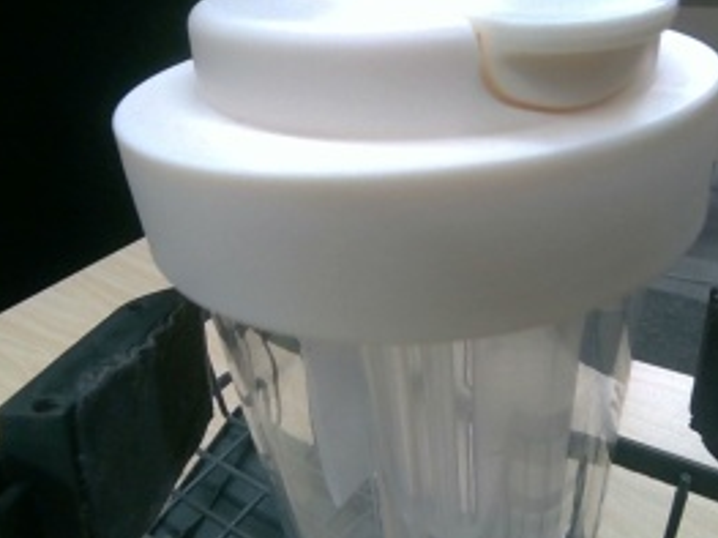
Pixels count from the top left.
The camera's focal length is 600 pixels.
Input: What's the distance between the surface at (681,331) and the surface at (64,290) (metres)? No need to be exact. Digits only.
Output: 1.27
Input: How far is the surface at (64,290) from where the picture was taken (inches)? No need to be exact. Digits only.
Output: 19
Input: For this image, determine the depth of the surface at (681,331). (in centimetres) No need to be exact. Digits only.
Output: 130
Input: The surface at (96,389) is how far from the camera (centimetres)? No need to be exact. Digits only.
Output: 7
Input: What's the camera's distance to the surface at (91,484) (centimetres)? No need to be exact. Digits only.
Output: 7
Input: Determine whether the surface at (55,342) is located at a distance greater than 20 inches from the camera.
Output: No
